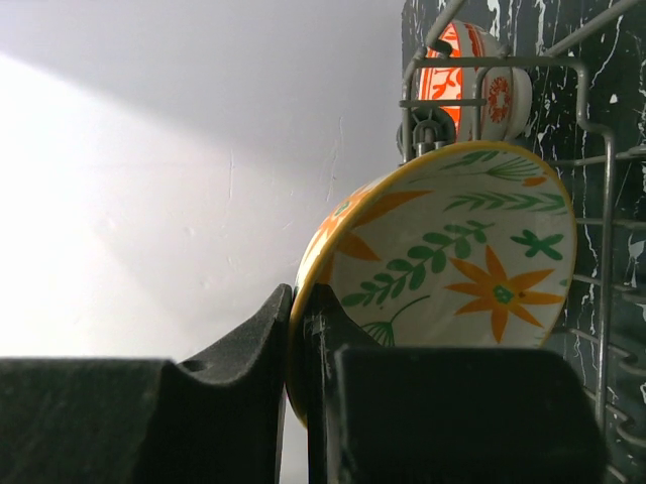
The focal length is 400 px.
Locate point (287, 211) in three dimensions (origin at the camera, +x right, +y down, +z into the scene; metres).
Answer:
(-0.071, -0.067, 0.777)

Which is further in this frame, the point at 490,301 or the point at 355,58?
the point at 355,58

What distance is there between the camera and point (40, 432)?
29 mm

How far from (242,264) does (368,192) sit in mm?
696

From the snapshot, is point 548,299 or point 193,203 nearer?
point 548,299

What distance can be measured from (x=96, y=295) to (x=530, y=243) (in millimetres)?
863

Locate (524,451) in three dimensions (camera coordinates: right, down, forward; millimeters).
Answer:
(15, 15, 29)

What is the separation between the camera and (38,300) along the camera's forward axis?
82.2 centimetres

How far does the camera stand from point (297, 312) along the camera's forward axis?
0.119 metres

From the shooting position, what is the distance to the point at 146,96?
738 mm

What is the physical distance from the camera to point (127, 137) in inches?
29.66

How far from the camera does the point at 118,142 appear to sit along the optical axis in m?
0.756

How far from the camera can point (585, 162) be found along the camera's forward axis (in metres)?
0.212

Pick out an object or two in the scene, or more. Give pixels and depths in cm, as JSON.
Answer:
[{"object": "cream bowl", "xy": [454, 273], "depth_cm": 18.1}]

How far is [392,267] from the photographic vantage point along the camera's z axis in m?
0.175

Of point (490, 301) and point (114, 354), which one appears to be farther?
point (114, 354)

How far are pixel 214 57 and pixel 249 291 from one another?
0.450 m

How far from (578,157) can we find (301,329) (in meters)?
0.193
